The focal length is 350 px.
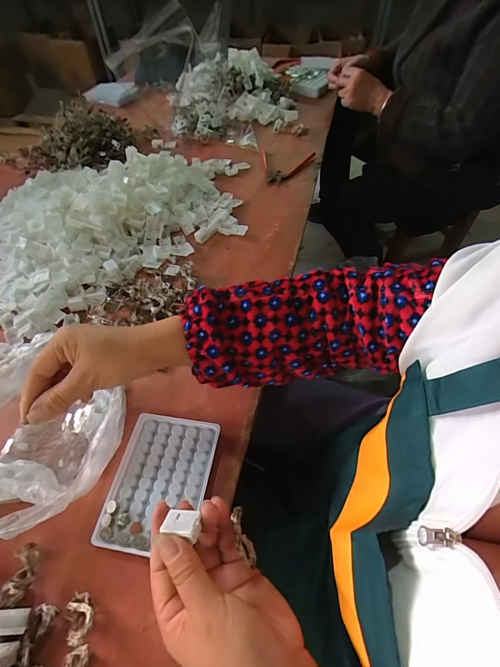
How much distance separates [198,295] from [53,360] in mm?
138

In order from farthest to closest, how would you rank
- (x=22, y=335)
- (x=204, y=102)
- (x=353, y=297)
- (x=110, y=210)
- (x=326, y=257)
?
(x=326, y=257) > (x=204, y=102) > (x=110, y=210) > (x=22, y=335) > (x=353, y=297)

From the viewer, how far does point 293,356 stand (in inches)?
13.11

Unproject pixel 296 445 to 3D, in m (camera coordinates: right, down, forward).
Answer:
(0.061, 0.146, 0.451)

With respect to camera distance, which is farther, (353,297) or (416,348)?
(353,297)

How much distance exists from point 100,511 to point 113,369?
0.146m

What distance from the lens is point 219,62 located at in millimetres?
904

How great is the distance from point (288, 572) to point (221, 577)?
0.150m

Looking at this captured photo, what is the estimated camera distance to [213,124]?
32.57 inches

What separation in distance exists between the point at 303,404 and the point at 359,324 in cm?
19.2

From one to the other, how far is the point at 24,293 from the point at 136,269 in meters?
0.161

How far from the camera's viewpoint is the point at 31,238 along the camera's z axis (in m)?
0.548

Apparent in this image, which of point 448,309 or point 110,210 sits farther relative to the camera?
point 110,210

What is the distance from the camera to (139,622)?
29.1cm

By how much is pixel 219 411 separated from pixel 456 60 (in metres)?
0.895

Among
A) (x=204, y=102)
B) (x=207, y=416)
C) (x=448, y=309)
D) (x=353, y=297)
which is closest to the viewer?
(x=448, y=309)

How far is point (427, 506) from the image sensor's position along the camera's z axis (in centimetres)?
23.4

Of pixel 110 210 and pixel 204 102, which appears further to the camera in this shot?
pixel 204 102

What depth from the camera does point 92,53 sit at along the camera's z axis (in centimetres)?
207.4

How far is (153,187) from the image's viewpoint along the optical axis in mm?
593

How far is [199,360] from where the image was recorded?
32.3cm

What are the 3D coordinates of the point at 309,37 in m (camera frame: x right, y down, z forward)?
(0.370, -1.835, 2.145)

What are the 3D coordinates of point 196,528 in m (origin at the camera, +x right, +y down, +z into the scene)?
(-0.039, 0.142, 0.252)
